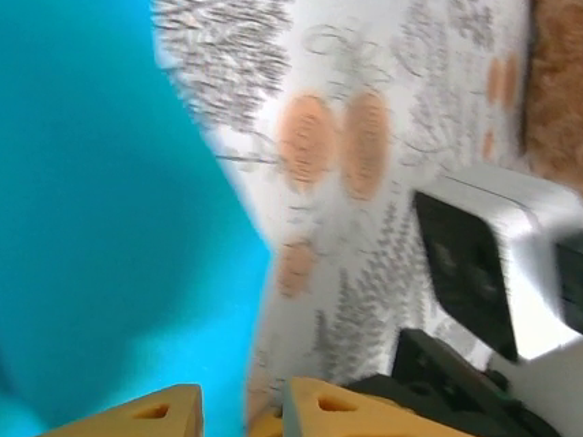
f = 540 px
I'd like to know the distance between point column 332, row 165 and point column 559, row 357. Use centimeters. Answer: around 8.4 cm
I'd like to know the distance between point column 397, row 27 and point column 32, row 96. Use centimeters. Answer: around 15.6 cm
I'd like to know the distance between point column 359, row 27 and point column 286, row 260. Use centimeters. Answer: around 8.2 cm
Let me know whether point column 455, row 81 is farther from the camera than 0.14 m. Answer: yes
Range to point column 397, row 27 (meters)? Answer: around 0.207 m
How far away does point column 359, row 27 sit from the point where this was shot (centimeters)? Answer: around 18.2 cm
